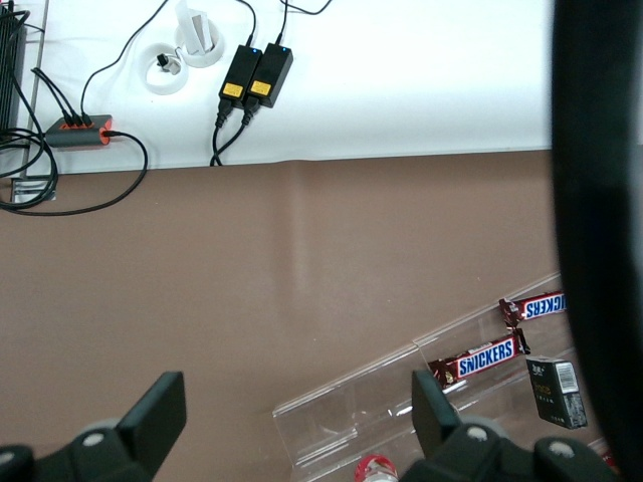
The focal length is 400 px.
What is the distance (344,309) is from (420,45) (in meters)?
0.470

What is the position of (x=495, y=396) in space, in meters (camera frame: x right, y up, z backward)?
(0.224, -0.211, -0.534)

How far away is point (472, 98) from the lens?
0.664 meters

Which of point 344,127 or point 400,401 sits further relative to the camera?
point 344,127

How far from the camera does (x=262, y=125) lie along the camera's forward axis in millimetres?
653

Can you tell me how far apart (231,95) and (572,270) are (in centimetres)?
54.9

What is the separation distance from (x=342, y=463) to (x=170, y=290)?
0.336 m

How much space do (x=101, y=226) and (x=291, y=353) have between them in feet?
1.166

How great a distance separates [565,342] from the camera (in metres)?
0.540

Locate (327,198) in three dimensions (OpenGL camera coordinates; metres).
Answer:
(-0.001, 0.063, -0.637)

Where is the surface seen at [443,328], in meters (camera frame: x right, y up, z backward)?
(0.166, -0.130, -0.572)

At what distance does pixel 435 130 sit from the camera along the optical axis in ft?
2.181

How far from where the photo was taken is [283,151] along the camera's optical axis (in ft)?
2.164

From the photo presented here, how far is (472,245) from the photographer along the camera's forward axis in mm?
607

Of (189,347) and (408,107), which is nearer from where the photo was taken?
(189,347)

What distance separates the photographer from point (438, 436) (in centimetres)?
10.7

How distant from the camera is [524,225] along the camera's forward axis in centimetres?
61.4

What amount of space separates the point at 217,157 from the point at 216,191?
0.059m

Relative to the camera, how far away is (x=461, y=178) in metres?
0.651

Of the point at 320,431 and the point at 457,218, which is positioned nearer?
the point at 320,431

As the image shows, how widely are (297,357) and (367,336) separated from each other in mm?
103
